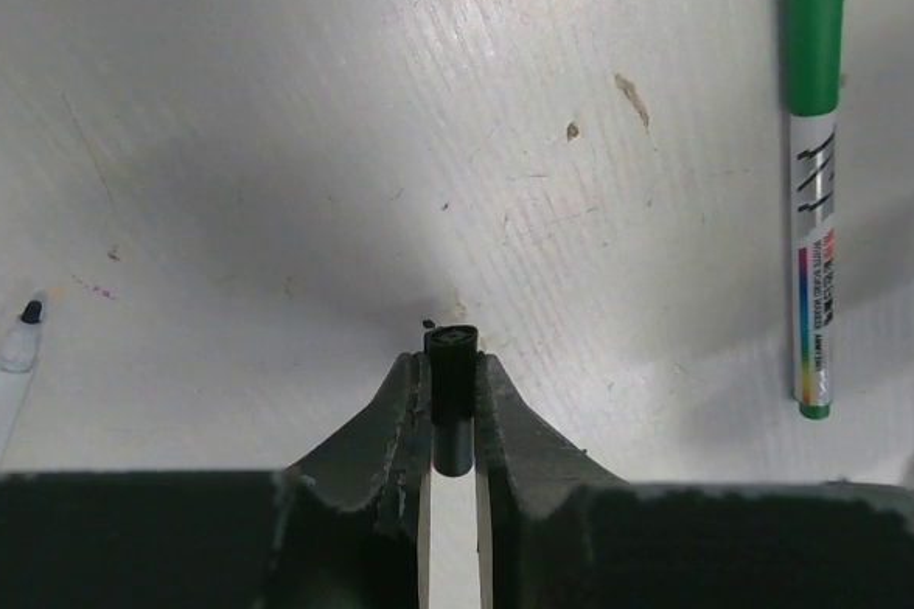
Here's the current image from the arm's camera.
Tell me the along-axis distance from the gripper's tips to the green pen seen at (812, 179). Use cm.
4.0 cm.
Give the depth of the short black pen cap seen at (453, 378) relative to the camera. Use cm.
13.7 cm.
